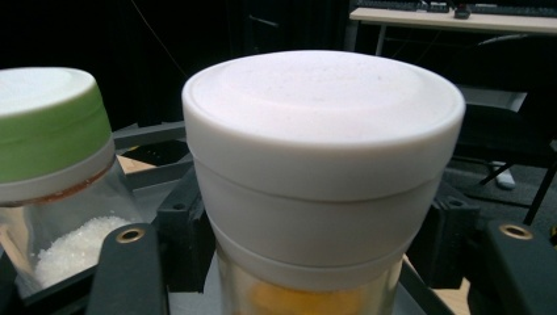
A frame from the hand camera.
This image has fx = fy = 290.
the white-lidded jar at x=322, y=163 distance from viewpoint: 4cm
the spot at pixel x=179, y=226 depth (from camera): 7cm
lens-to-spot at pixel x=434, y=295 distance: 23cm
